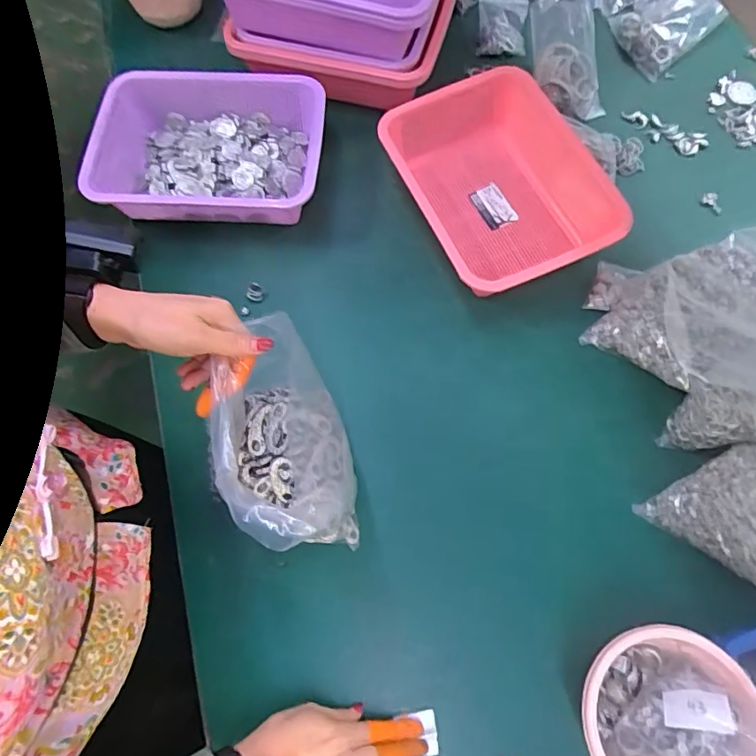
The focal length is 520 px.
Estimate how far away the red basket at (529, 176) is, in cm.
70.2
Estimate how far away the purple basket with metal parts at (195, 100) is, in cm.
72.8
